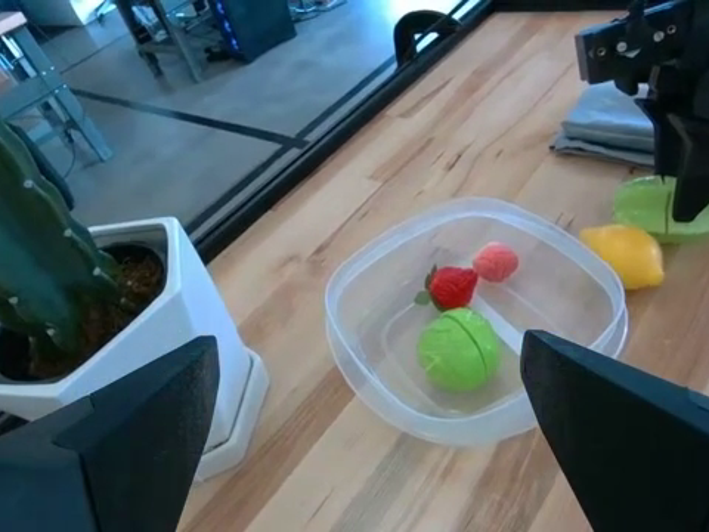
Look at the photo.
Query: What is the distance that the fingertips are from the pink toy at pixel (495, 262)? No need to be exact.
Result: My estimate: 28 centimeters.
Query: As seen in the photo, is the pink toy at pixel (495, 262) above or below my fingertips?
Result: The pink toy at pixel (495, 262) appears above the fingertips in the photo.
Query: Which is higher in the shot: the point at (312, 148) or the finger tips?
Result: In the shot, the point at (312, 148) appears higher than the finger tips.
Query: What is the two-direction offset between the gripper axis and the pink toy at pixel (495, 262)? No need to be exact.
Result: Move the gripper 12 centimeters to the right and 6 centimeters down.
